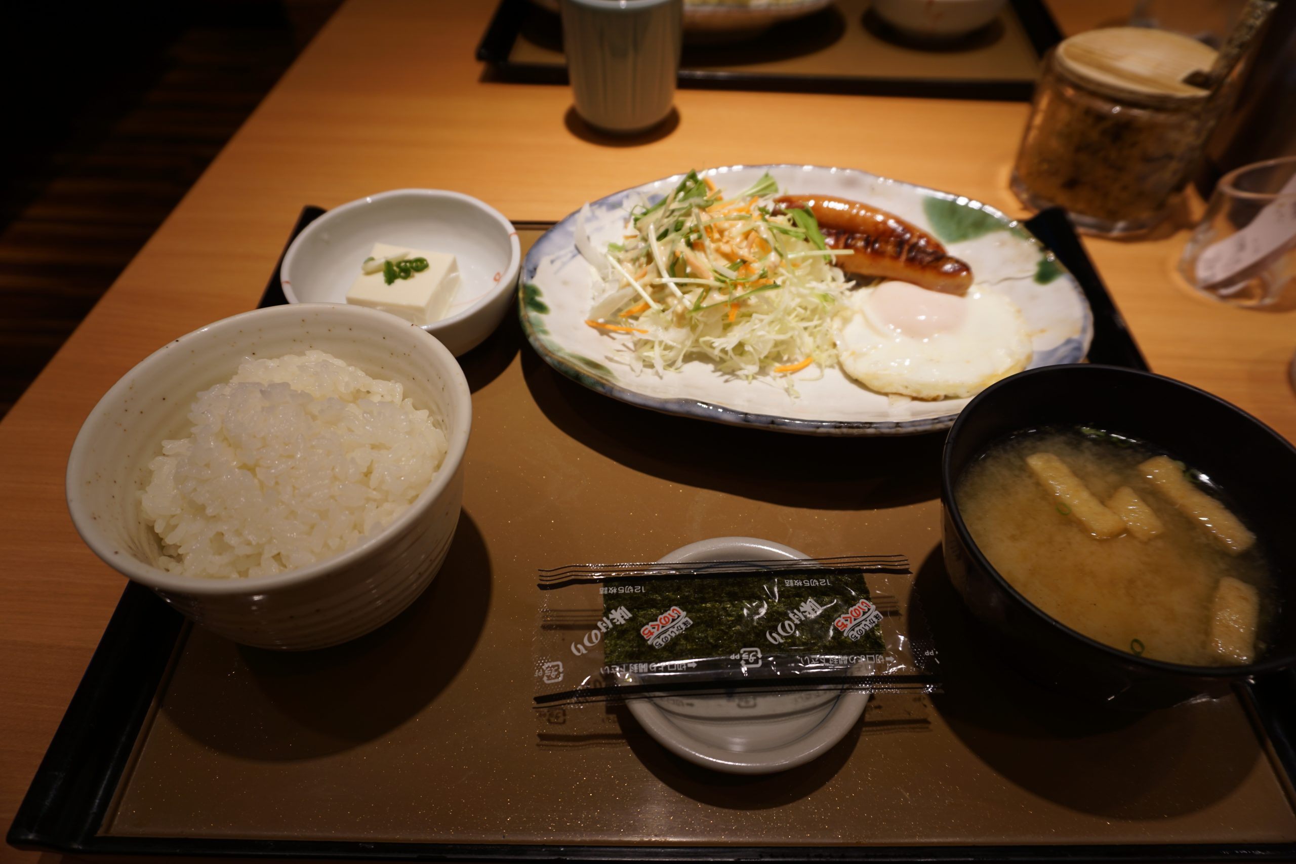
Which would measure longer end to end, the background plate at (834, 390) or the nori package?
The background plate is the bigger object.

how wide is the small white dish at (746, 714), more than 5 centimetres?
Yes

farther from camera: the small white dish at (746, 714) or the background plate at (834, 390)?
The background plate sits farther back.

real length of the mizuna greens? (in centimetres)
It's about 12.5 centimetres long.

Which is nearer in depth, the nori package or the mizuna greens?
The nori package is the nearer one.

